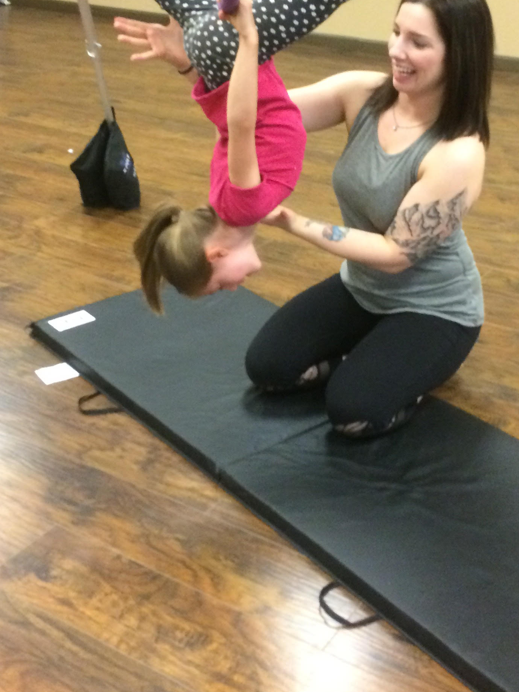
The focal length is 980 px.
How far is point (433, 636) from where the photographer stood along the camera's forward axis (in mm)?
1607

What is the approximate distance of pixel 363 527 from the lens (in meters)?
1.84

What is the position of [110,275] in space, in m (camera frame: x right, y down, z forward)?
(-0.44, -0.21, 2.90)

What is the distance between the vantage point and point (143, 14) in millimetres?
6380

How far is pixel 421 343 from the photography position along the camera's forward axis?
6.96ft

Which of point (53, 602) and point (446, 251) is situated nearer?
point (53, 602)

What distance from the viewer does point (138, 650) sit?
165cm

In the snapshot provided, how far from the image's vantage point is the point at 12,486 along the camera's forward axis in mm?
2034

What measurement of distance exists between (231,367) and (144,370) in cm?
21

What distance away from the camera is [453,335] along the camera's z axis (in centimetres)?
215

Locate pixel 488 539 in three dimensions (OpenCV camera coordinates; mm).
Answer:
(418, 352, 1806)

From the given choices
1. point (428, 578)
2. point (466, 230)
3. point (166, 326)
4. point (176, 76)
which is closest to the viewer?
point (428, 578)

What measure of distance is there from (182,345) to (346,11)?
3774 millimetres

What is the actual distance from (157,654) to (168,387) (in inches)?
29.6

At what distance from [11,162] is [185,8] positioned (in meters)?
1.96

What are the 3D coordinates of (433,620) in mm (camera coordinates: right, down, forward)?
(286, 448, 1631)

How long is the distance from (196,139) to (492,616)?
2.82 metres

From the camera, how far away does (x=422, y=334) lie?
2.14 m

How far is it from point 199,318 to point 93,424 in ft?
1.60

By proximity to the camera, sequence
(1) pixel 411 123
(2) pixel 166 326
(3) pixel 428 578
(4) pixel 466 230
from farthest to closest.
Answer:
1. (4) pixel 466 230
2. (2) pixel 166 326
3. (1) pixel 411 123
4. (3) pixel 428 578

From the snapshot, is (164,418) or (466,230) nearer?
(164,418)

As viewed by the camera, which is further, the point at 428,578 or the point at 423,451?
the point at 423,451

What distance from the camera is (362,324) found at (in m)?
2.30
